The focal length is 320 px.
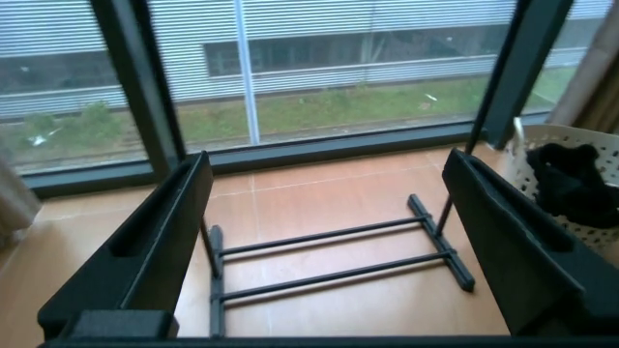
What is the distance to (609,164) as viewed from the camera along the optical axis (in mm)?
1049

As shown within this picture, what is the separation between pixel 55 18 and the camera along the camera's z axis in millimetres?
986

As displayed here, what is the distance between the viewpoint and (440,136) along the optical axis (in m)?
1.46

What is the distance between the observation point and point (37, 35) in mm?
1002

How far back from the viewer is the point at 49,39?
101.1 centimetres

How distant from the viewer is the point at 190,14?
1058 millimetres

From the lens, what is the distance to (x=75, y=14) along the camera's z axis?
0.99m
